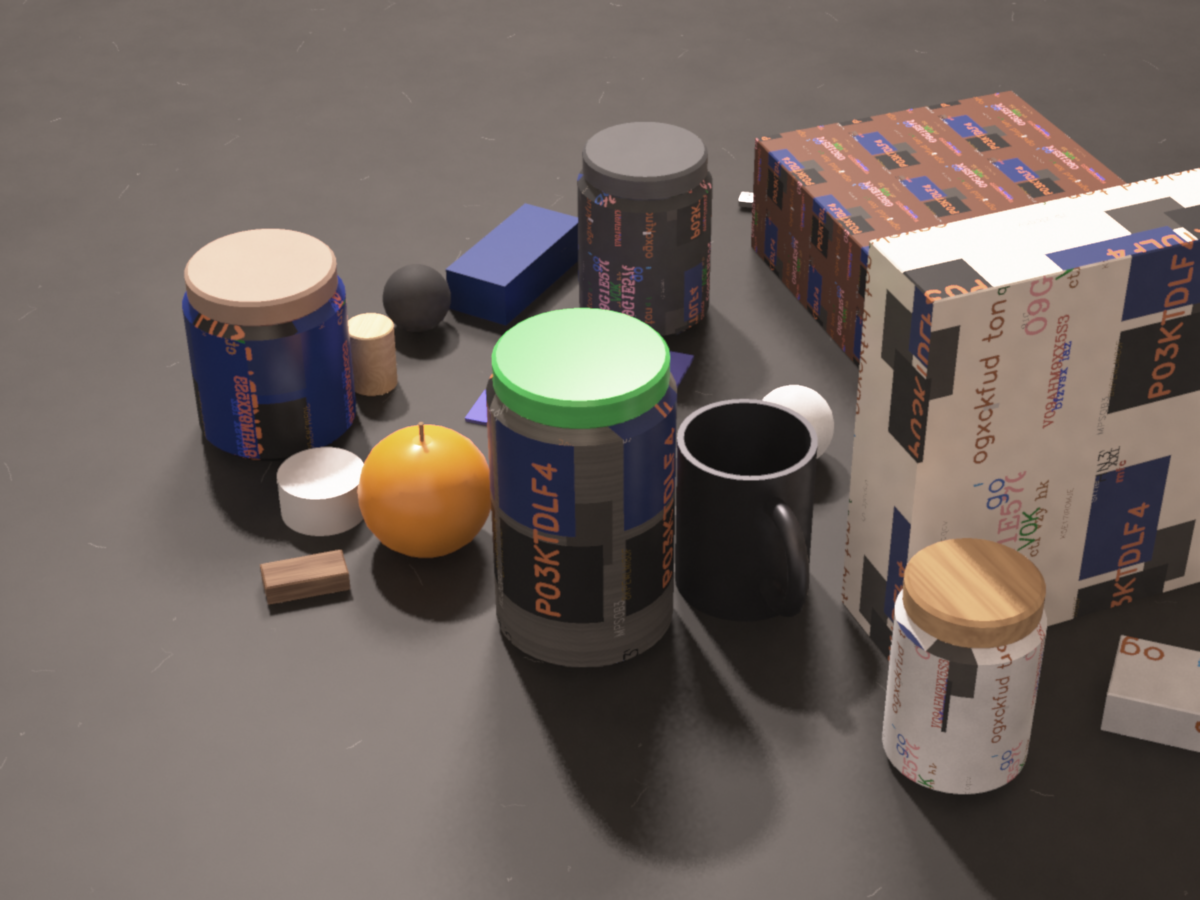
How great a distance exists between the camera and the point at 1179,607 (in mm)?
1001

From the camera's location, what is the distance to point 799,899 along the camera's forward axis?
0.85 m

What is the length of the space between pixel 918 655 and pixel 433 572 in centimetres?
27.5

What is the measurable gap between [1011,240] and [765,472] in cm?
19.1

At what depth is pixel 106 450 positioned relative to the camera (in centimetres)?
111.5

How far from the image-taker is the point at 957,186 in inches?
46.92

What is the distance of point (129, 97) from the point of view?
57.80 inches

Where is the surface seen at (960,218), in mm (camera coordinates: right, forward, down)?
(203, 1161, -131)

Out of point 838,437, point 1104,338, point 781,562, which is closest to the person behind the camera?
point 1104,338

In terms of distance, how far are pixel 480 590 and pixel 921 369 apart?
0.866ft

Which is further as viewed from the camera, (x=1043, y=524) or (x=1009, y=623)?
(x=1043, y=524)

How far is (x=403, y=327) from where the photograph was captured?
1197mm

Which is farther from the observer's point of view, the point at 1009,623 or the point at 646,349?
the point at 646,349

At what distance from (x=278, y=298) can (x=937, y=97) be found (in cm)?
60.0

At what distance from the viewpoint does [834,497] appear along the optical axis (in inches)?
42.36

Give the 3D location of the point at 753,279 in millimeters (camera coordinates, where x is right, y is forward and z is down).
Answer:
(94, 1257, -104)

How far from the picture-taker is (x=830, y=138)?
1.24m

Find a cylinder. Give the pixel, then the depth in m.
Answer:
[320, 491], 1.044 m
